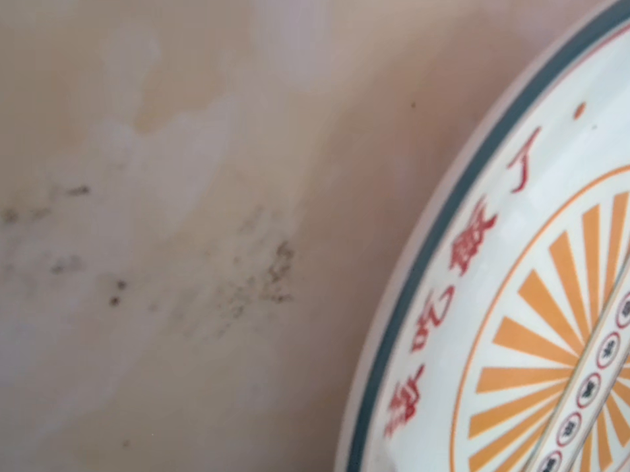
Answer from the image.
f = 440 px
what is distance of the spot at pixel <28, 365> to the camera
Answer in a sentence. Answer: The range from the camera to the spot at pixel <28, 365> is 5.7 cm.
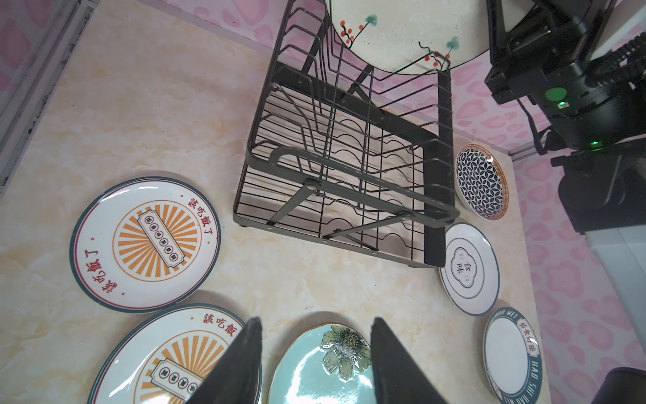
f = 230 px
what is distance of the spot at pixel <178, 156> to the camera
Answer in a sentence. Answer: The range from the camera to the spot at pixel <178, 156> is 37.6 cm.
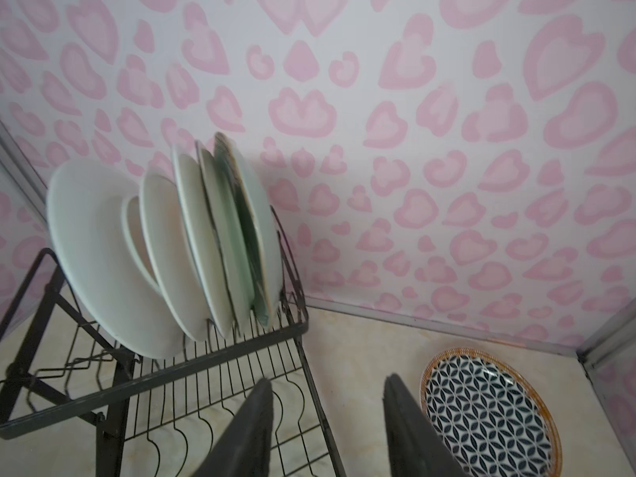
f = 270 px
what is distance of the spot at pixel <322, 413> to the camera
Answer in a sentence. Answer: The range from the camera to the spot at pixel <322, 413> is 38.7 cm.
